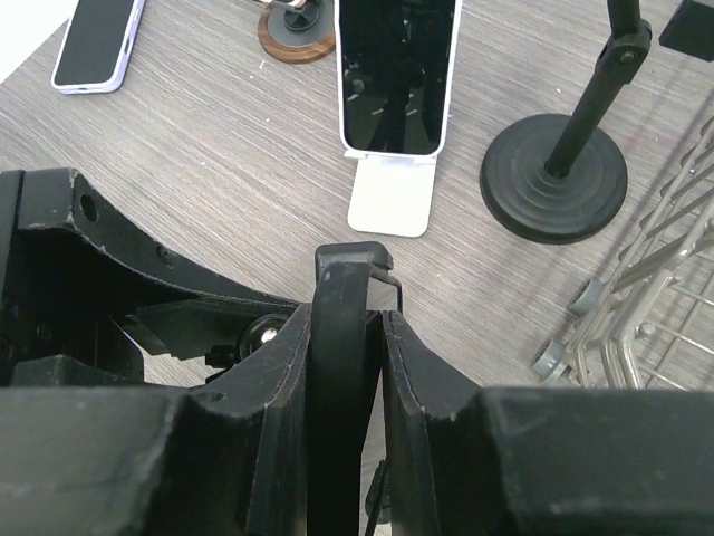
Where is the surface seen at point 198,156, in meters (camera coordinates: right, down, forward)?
(-0.150, -0.103, 0.406)

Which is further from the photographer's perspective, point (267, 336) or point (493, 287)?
point (493, 287)

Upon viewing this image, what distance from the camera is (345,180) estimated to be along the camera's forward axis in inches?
14.93

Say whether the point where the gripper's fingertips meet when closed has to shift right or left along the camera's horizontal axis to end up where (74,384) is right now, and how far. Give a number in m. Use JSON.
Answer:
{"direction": "left", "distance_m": 0.057}

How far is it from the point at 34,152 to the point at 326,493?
495 mm

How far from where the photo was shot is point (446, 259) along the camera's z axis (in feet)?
1.14

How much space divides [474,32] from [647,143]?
0.18 m

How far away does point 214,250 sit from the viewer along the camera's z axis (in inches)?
14.77

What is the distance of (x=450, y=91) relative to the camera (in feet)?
0.92

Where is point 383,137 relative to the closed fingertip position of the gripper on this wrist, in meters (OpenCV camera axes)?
(0.020, -0.110, 0.161)

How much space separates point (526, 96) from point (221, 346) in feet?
1.12

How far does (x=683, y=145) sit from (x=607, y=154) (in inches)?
2.80

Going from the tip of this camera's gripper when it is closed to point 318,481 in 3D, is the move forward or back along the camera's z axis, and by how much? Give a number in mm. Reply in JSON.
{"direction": "back", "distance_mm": 55}

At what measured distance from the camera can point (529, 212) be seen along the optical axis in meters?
0.33

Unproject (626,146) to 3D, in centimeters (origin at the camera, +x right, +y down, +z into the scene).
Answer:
(22.0, -9.9, 35.5)

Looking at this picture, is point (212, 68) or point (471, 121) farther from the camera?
point (212, 68)

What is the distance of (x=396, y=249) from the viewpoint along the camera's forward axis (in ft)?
1.16

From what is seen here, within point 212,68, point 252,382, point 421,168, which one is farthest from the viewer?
point 212,68

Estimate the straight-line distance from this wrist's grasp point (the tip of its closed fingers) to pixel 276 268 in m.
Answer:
0.22

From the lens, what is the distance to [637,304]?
173 mm

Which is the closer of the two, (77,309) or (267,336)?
(77,309)

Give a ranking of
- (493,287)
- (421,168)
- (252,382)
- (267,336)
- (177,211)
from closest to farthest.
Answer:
(252,382)
(267,336)
(493,287)
(421,168)
(177,211)

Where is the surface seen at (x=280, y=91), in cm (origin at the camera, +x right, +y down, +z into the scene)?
(-7.5, -16.9, 41.7)

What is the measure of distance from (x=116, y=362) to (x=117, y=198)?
30.7cm

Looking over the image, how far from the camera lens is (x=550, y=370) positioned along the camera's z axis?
0.29 meters

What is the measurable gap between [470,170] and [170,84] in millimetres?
310

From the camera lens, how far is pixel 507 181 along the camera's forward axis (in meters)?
0.34
